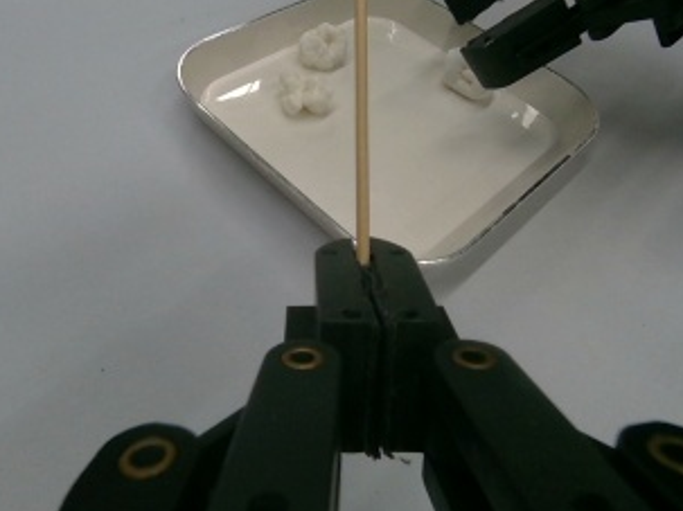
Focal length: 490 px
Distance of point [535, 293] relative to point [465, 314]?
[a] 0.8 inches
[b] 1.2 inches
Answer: b
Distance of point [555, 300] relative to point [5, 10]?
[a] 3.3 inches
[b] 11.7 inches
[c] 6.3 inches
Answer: b
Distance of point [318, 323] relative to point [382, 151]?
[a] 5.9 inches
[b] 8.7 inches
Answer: a
